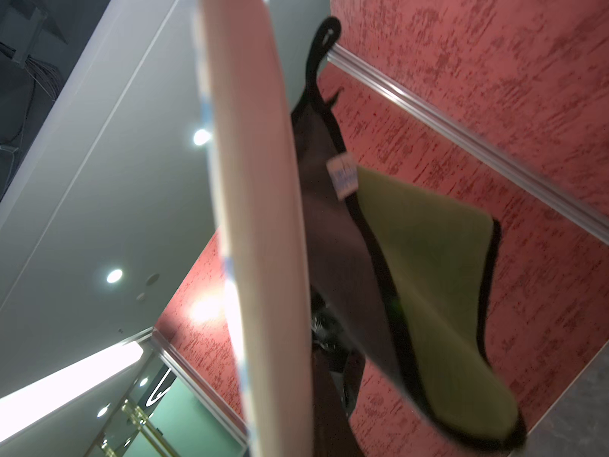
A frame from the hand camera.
**Can you tell if pixel (70, 180) is more than 300 centimetres away from the camera? Answer yes or no.**
No

**From the camera's point of view, is pixel (482, 128) more than 130 centimetres away? Answer yes or no.**
No

**Depth-wise, which is further back, pixel (568, 43) or pixel (56, 205)?**
Pixel (56, 205)

**If I'm looking through this camera, how far away is pixel (225, 357)? Roughly is fine. Write numbers in words.**
Eighty-three centimetres

